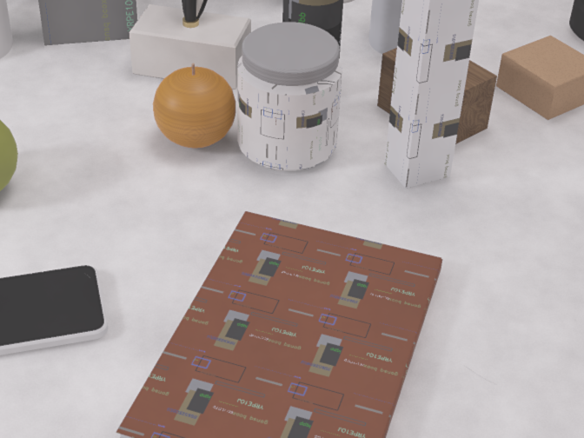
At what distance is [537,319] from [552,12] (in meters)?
0.465

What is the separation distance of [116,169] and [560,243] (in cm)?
36.3

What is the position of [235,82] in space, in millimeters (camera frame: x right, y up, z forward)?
(-52, 125, 949)

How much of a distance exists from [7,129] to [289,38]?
0.236m

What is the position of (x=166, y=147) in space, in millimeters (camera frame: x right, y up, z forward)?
(-108, 61, 883)

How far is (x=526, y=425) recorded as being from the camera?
664 mm

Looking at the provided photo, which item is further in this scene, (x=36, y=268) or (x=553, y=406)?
(x=36, y=268)

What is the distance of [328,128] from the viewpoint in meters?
0.845

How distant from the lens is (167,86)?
85.0 cm

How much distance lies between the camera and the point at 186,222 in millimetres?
808

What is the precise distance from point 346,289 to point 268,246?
0.072 metres

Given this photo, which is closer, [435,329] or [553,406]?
[553,406]

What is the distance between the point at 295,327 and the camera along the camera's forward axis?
2.323 ft

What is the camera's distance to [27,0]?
1.075 meters

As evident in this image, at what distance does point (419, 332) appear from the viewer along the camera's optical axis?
0.716 m

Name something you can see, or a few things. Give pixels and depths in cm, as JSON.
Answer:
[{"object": "box", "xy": [549, 76], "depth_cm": 92.1}, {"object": "jar", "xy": [288, 96], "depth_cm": 80.7}]

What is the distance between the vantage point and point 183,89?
2.763ft
